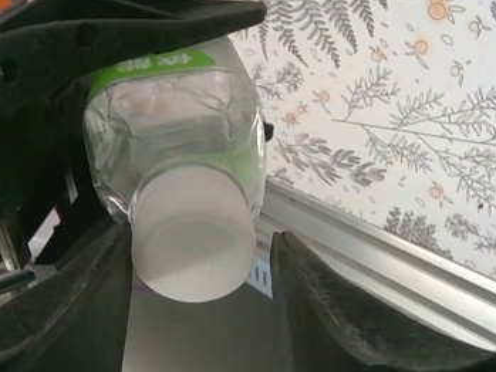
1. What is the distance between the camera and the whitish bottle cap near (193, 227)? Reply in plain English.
It's roughly 13 centimeters from the lens.
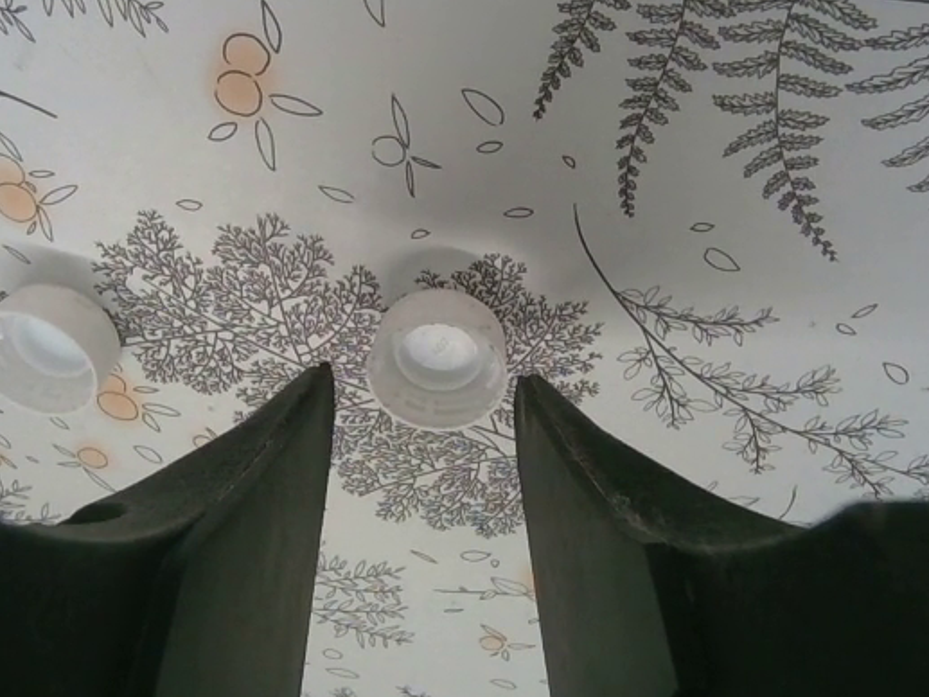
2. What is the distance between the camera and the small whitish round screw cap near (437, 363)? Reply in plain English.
It's roughly 17 centimeters from the lens.
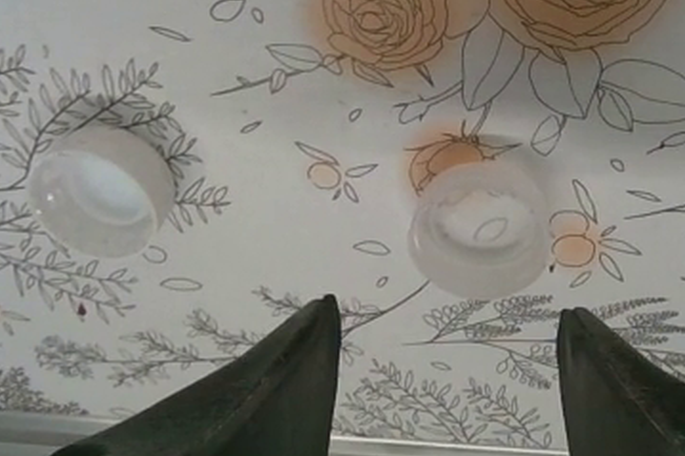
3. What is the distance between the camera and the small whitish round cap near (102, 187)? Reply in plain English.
It's roughly 17 centimeters from the lens.
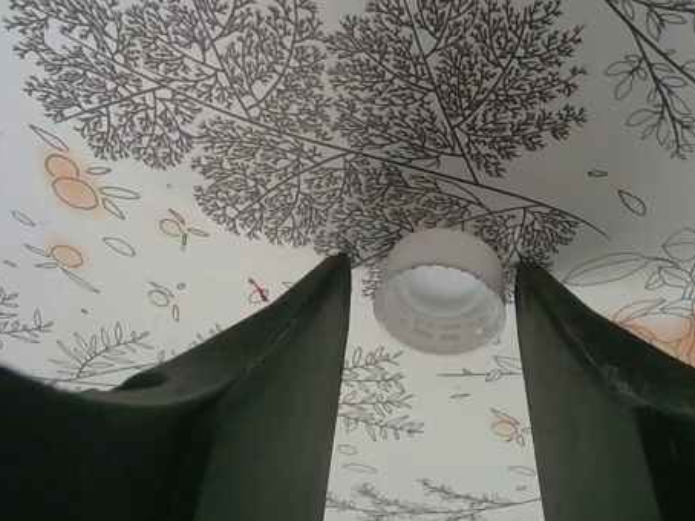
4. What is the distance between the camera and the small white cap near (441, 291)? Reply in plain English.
It's roughly 15 centimeters from the lens.
